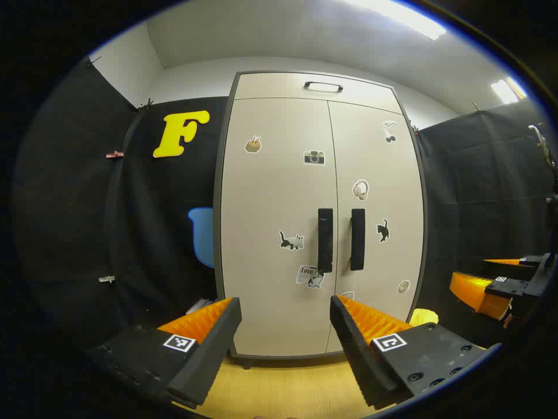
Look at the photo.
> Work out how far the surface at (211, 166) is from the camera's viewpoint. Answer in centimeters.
About 76.1 centimeters.
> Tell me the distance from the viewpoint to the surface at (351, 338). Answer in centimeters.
I'd estimate 7.8 centimeters.
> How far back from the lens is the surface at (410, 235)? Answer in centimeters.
About 36.8 centimeters.
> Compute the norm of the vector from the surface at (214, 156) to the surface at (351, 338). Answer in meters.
approx 0.843 meters
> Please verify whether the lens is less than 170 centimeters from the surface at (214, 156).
Yes.
